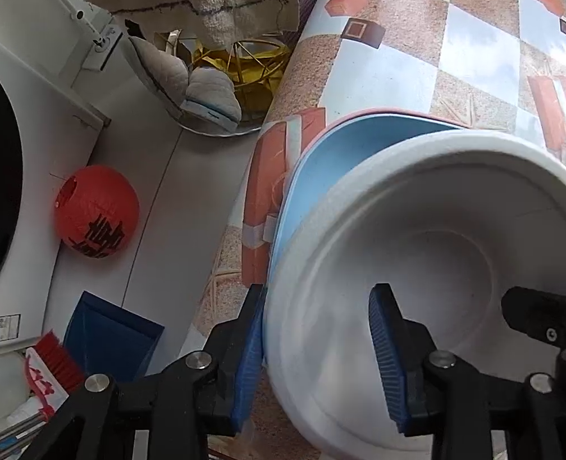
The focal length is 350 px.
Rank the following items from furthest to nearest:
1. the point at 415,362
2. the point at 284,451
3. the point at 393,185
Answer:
the point at 284,451
the point at 393,185
the point at 415,362

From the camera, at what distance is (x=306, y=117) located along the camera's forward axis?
18.9 centimetres

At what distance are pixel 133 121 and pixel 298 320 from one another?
2.637 feet

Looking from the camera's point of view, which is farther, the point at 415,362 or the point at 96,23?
the point at 96,23

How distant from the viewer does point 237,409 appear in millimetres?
73

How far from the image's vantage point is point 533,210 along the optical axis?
0.342ft

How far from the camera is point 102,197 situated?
2.188ft

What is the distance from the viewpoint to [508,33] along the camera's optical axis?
0.196 meters

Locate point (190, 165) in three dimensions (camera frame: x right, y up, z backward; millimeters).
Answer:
(-207, 139, -741)

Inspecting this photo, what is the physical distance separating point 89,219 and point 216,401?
705 millimetres

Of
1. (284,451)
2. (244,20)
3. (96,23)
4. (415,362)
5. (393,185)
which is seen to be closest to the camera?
(415,362)

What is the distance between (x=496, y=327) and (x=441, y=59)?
177mm

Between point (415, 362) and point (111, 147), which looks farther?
point (111, 147)

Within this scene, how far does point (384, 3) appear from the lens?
19.9cm

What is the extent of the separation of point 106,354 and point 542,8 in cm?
95.0

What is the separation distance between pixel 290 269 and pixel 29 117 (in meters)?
0.725

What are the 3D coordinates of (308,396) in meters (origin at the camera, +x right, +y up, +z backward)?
(0.008, -0.059, -0.113)

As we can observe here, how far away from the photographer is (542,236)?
0.352ft

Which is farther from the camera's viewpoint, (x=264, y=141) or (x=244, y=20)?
(x=244, y=20)

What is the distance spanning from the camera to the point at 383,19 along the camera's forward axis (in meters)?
0.199

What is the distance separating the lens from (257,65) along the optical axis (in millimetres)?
653

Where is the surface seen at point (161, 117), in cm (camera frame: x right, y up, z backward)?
(-29.3, 26.0, -75.8)

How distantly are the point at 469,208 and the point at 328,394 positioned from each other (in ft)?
0.295
